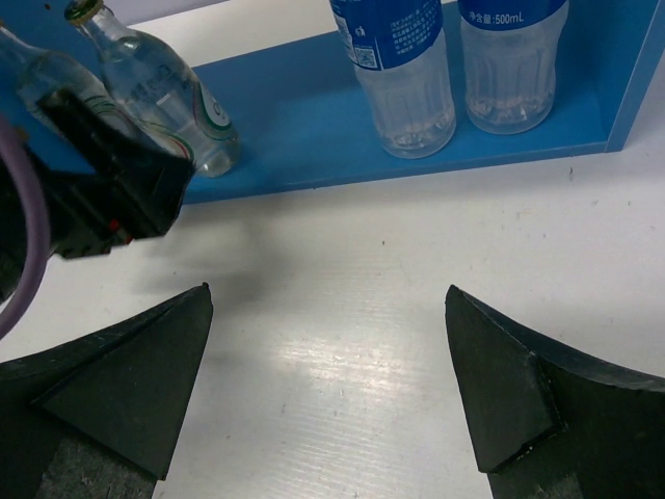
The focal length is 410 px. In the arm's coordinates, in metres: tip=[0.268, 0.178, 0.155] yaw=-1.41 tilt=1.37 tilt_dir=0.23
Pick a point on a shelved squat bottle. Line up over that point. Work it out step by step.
Shelved squat bottle: at (147, 77)
Spot straight below the gripper: (410, 372)
Gap right in the picture ≈ -0.158 m
Gap up in the picture ≈ 0.204 m
Picture right, in the arm's axes = (cos(yaw), sin(yaw)) = (cos(-1.41), sin(-1.41)) = (0.160, -0.987)
Picture up, in the arm's axes = (-sin(yaw), cos(yaw)) = (0.987, 0.160)
Move = gap right · picture right + gap up · picture up = -0.158 · (0.160, -0.987) + 0.204 · (0.987, 0.160) = (0.176, 0.189) m
Goal = tip + move = (0.268, 0.178) + (0.176, 0.189) = (0.444, 0.367) m
Distance to move = √(0.176² + 0.189²) = 0.258 m
Already lined up (within 0.02 m)? 0.258 ≥ 0.02, so no
